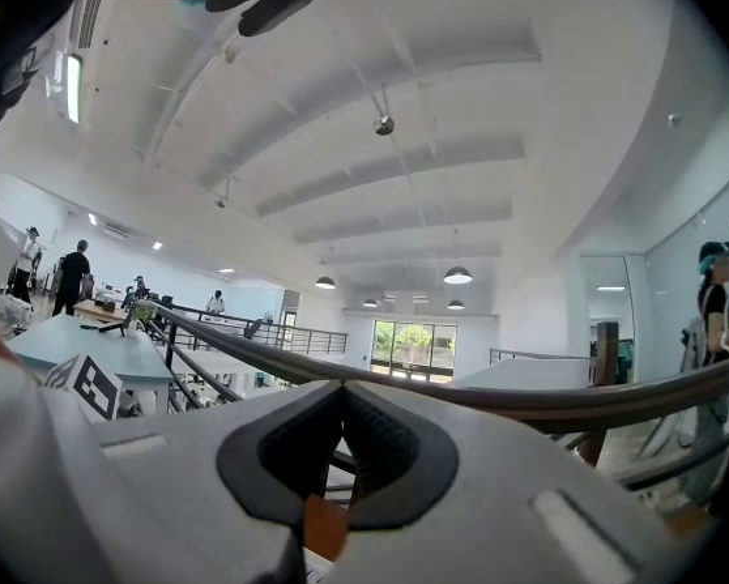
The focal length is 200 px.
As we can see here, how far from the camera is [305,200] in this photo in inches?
139.29

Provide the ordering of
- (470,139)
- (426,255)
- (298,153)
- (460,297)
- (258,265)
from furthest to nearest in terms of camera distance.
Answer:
(460,297), (426,255), (258,265), (298,153), (470,139)

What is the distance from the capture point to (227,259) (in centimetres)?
373.2

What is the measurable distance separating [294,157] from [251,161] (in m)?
0.791

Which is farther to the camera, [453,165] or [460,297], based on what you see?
[460,297]

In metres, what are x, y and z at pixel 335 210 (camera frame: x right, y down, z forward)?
(-0.614, -1.737, 3.979)

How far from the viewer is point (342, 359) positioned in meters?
6.306

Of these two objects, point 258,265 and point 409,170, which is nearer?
point 409,170

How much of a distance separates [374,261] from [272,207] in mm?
2937

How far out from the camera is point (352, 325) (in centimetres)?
657.0

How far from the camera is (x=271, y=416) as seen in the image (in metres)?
0.061

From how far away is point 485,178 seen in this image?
8.988 ft

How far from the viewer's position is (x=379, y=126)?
145.4 cm

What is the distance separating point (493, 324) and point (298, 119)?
6.844 metres

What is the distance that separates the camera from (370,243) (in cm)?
489.3

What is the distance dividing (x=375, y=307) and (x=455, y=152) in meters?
4.906

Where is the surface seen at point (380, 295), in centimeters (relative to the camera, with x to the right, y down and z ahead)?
(55.2, 13.3, 662.7)
